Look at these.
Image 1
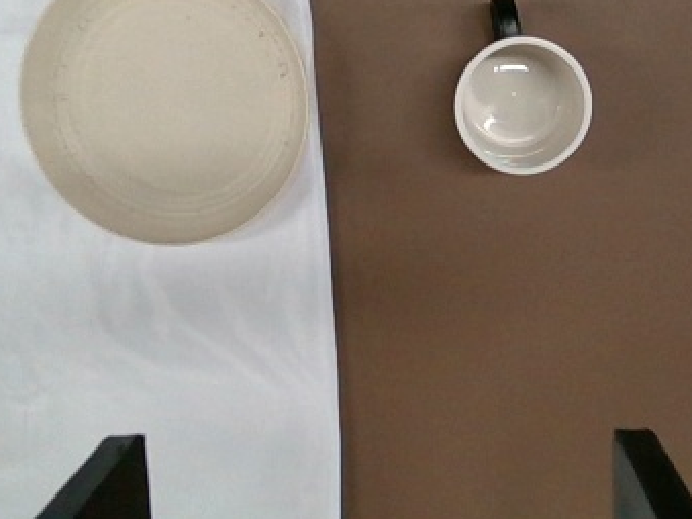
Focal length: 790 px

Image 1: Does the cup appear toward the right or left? Right
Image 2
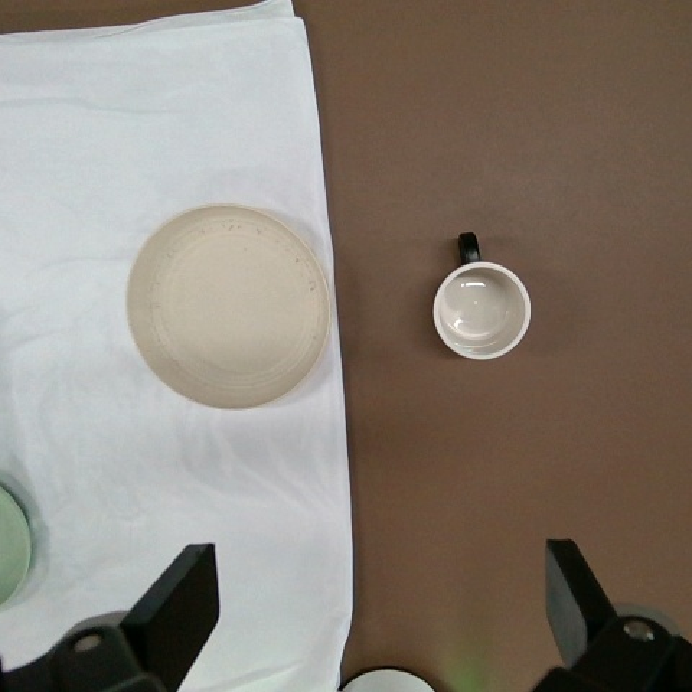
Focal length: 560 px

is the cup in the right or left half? Right
